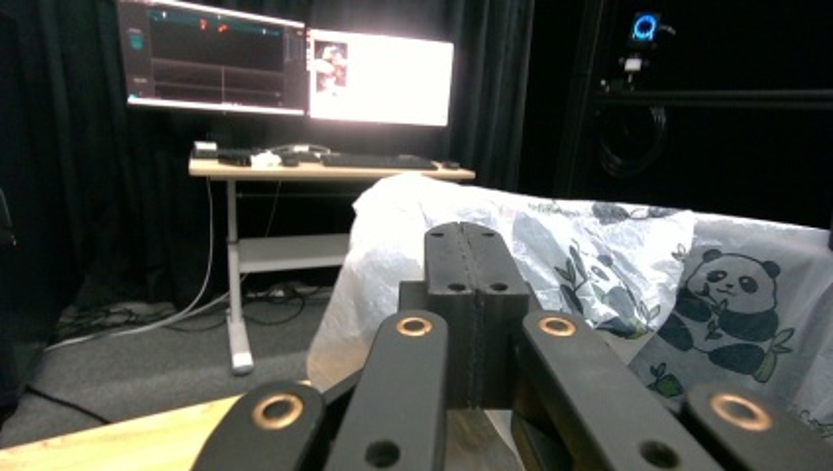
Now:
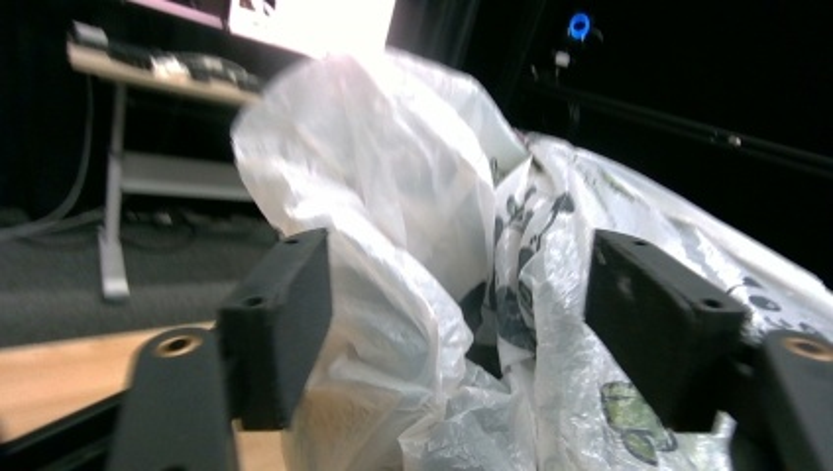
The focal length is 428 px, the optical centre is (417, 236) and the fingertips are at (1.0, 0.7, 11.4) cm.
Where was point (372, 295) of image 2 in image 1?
[368, 314]
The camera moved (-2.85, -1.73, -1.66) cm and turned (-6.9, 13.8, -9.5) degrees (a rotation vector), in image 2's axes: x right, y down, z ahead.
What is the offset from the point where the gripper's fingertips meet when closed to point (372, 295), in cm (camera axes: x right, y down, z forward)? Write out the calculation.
In image 1: (368, 314)
Lens distortion: small
With the camera's turn undone = (368, 314) rotated by (6.9, -13.8, 9.5) degrees = (251, 246)
Shift in x = 251 − 372 = -121 px
Pixels from centre = 251 − 417 = -166 px
Depth = (focal length × move right − pixels from centre × move ahead) ÷ shift = (428 × (-2.85) − (-166) × (-1.66)) ÷ (-121) = (-1219.8 − 275.56) ÷ (-121) = -1495.36 ÷ (-121) = 12.4 cm
Right of the camera = (x − centre x) × depth ÷ focal length = (372 − 417) × 12.4 ÷ 428 = -1.3 cm
Down from the camera = (y − centre y) × depth ÷ focal length = (295 − 236) × 12.4 ÷ 428 = 1.7 cm
From the fingertips = (right, down, depth) − fingertips = (-1.3, 1.7, 12.4) − (1.0, 0.7, 11.4) = (-2.3, 1.0, 1.0) cm
Is that point where the fingertips would close? maybe
